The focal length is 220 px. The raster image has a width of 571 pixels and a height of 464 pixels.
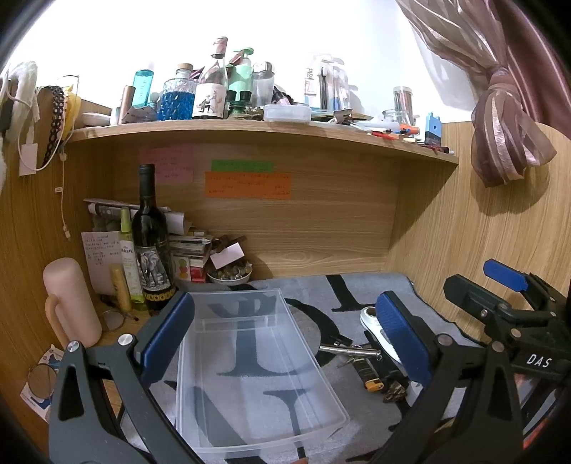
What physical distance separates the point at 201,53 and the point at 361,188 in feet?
1.853

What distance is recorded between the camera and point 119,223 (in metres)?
0.353

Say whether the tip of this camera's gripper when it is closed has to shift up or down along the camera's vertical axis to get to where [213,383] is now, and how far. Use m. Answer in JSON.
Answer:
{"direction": "down", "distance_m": 0.178}

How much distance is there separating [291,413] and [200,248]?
333mm

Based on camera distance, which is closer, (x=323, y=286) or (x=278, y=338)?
(x=278, y=338)

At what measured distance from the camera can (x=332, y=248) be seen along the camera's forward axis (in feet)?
1.955

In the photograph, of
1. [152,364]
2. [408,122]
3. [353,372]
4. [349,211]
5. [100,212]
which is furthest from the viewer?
[349,211]

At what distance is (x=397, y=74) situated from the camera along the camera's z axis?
484mm

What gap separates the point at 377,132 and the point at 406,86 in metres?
0.408

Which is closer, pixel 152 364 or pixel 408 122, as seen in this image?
pixel 152 364

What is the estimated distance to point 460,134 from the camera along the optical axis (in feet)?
1.073

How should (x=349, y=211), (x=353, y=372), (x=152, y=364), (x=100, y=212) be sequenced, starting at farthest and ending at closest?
(x=349, y=211), (x=100, y=212), (x=353, y=372), (x=152, y=364)

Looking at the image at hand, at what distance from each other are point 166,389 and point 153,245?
0.754 feet

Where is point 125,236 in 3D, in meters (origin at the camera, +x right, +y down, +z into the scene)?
(-0.297, 0.009, 0.328)

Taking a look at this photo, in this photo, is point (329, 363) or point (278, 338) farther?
point (278, 338)

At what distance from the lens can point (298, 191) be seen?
53.5 cm

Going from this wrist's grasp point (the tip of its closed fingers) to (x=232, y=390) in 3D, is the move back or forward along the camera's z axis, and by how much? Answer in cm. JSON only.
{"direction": "forward", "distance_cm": 10.4}

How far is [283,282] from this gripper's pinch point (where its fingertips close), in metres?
0.407

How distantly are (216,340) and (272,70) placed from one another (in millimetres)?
508

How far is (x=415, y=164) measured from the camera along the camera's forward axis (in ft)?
1.614

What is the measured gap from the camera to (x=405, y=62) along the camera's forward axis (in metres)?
0.475

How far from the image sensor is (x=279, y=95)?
380 millimetres

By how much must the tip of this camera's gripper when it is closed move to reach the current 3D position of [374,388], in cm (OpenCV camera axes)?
(11.9, 17.7, 9.0)

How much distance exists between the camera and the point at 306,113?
0.260m

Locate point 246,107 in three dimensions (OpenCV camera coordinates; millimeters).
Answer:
(-67, -208, 324)

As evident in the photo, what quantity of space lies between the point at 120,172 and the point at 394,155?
2.180 ft

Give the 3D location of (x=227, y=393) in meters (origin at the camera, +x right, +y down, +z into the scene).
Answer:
(-0.078, 0.219, 0.228)
